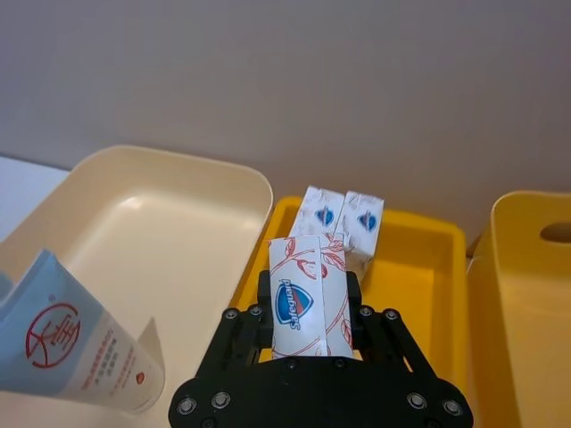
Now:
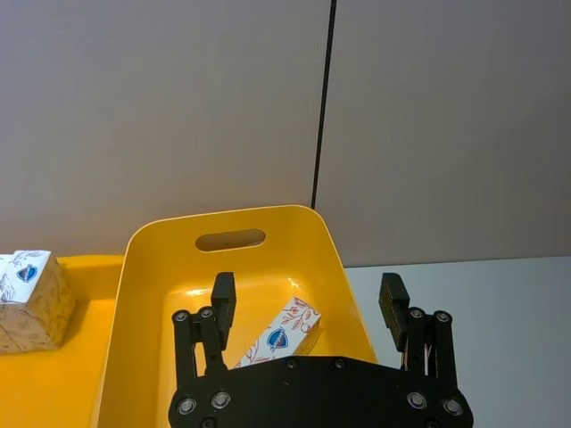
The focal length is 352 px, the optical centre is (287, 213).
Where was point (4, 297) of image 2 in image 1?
[351, 243]
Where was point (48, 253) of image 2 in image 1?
[382, 203]
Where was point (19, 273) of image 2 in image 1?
[359, 219]
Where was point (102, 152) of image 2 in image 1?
[513, 93]
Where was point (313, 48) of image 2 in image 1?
out of view
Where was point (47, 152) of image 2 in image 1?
[441, 84]
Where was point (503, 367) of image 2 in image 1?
out of view
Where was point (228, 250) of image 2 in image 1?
out of view
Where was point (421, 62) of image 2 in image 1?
out of view
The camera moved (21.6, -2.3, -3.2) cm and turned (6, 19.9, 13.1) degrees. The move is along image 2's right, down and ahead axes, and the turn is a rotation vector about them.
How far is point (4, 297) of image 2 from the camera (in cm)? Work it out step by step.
Match in image 1: (351, 243)
Lens distortion: small
With the camera's turn undone = (351, 243) rotated by (-6, -19.9, -13.1) degrees = (238, 279)
Shift in x = 238 - 4 = 234 px
Pixels from centre = 238 - 287 = -49 px
Depth = (focal length * move right - pixels from centre * move ahead) / shift = (352 * 21.6 - (-49) * (-3.2)) / 234 = (7603.2 - 156.8) / 234 = 7446.4 / 234 = 31.8 cm
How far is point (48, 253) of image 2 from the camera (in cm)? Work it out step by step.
Match in image 1: (382, 203)
Lens distortion: small
With the camera's turn undone = (382, 203) rotated by (-6, -19.9, -13.1) degrees = (258, 233)
Shift in x = 258 - 48 = 210 px
Pixels from centre = 258 - 287 = -29 px
Depth = (focal length * move right - pixels from centre * move ahead) / shift = (352 * 21.6 - (-29) * (-3.2)) / 210 = (7603.2 - 92.8) / 210 = 7510.4 / 210 = 35.8 cm
